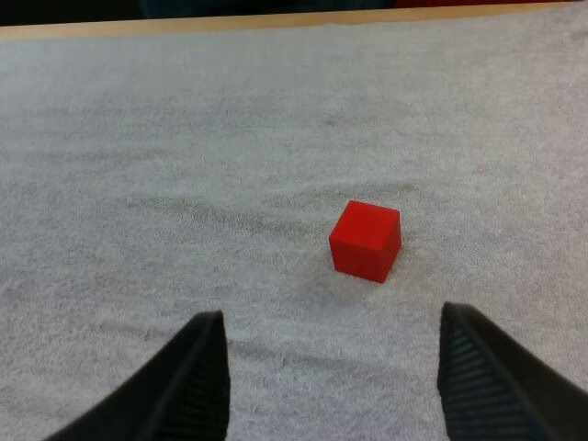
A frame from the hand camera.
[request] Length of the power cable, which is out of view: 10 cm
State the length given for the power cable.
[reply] The power cable is 10 cm long.
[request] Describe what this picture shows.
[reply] A small red cube rests on a grey cloth-like surface, with two dark, blurry gripper fingers reaching in from the bottom edge.
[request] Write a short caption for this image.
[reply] Red cube on a grey surface
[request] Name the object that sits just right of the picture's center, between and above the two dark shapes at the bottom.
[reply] It is a red cube.
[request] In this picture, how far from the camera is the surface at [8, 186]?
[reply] 56.3 centimeters
